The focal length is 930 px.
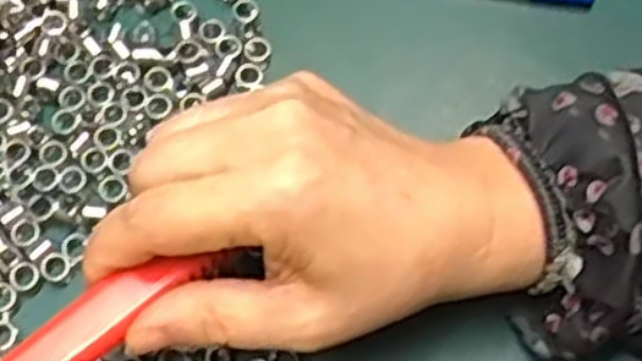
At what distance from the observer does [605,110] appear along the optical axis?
28.6 centimetres

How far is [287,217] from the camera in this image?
0.803 ft

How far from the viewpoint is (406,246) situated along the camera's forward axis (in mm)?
260

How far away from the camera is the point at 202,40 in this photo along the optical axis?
1.187 feet

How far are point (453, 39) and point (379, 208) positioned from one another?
0.137 meters

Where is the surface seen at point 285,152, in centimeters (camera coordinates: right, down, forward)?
(-1.0, -0.8, 25.0)

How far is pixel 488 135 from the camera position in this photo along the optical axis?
0.307 meters

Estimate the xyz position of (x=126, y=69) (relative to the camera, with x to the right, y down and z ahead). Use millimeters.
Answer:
(-75, -43, 356)

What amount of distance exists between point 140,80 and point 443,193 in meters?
0.139

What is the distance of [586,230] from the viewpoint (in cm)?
28.0

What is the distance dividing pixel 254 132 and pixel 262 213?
25 mm

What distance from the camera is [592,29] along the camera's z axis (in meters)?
0.377

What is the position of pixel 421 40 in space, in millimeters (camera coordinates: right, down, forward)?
(39, -55, 374)

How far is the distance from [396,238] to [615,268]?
0.217 ft

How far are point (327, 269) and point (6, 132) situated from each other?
15.5 cm

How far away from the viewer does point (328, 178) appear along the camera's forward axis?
0.251m

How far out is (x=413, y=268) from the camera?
0.265 meters

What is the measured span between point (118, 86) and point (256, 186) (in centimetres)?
13.0
